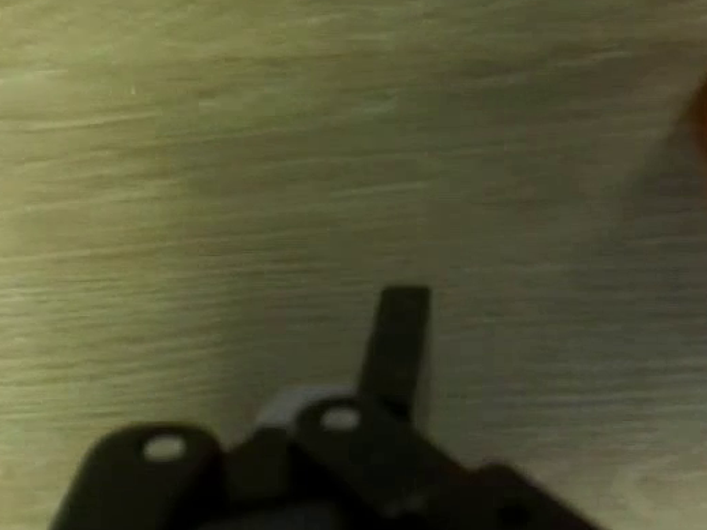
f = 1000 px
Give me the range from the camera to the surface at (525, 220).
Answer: 240 millimeters
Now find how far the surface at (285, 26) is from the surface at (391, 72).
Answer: 26 millimeters
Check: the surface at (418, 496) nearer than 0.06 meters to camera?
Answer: No
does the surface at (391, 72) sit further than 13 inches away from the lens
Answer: No
